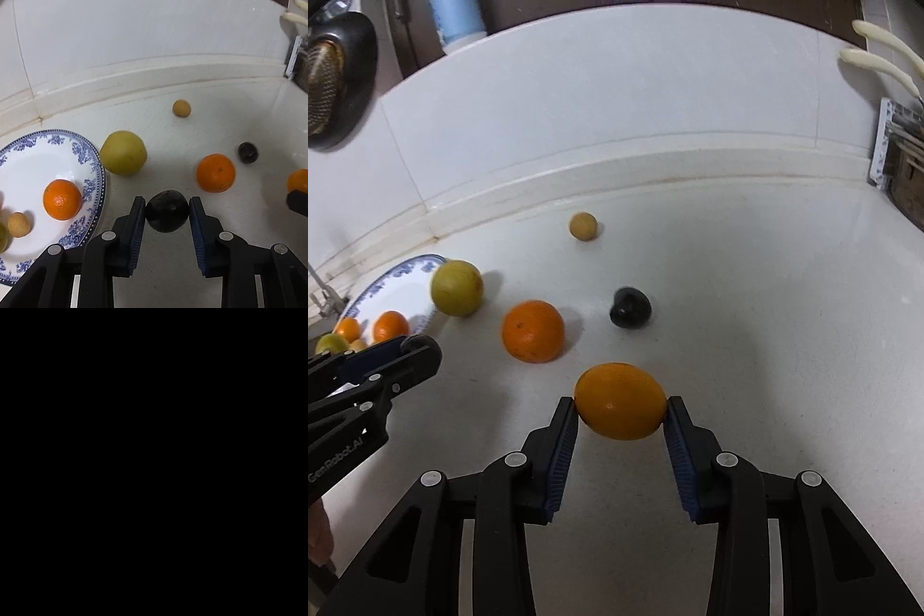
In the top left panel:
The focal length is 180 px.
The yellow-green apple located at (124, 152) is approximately 4.6cm in width.
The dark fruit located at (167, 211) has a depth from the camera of 10.9cm.
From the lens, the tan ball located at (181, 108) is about 27.0cm away.
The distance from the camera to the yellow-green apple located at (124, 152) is 17.4cm.
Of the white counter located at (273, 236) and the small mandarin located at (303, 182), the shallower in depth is the small mandarin.
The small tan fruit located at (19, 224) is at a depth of 12.6cm.
